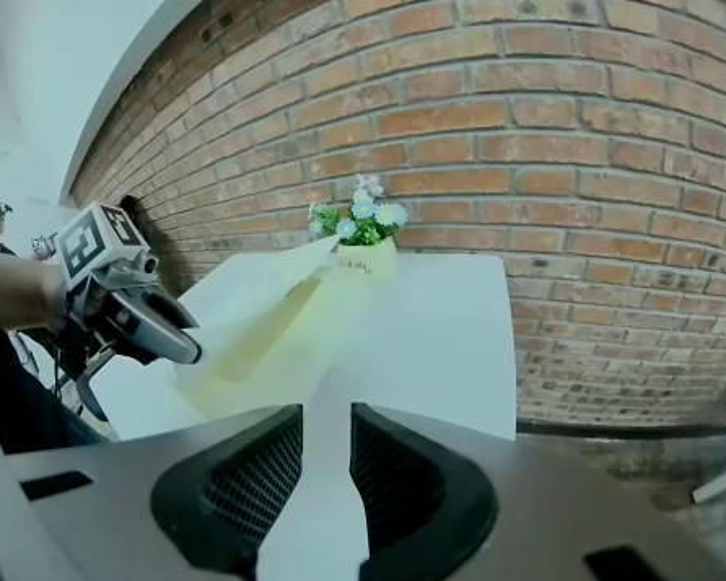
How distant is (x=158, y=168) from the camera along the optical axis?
0.676m

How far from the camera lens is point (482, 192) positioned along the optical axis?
17.49 inches

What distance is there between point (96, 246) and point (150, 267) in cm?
7.7

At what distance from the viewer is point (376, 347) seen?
0.374 meters

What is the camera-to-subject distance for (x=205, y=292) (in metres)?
0.620

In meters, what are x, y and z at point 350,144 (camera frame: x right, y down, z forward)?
(-0.018, -0.303, 0.467)

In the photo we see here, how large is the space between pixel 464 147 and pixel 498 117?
79 millimetres

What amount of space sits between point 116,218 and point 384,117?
461 millimetres

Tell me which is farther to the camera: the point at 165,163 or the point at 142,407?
the point at 165,163

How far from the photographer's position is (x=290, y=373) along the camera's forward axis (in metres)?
0.359

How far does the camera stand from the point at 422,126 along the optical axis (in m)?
0.407

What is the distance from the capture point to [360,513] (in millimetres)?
201

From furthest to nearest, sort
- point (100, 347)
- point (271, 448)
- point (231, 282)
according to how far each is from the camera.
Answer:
point (231, 282), point (100, 347), point (271, 448)

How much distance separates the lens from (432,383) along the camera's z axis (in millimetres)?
311

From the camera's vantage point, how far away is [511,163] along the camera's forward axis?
39.3cm

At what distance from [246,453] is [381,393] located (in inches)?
10.64

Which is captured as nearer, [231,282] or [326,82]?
[326,82]

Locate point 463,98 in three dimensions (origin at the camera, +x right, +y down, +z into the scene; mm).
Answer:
(183, -326, 355)

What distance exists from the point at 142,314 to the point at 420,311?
387mm

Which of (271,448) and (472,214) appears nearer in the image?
(271,448)

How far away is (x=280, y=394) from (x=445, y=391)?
0.225 meters

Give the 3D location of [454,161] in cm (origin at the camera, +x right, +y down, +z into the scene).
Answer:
(17.7, -23.8, 42.8)

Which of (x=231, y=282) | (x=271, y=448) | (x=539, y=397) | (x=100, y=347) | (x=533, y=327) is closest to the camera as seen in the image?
(x=271, y=448)
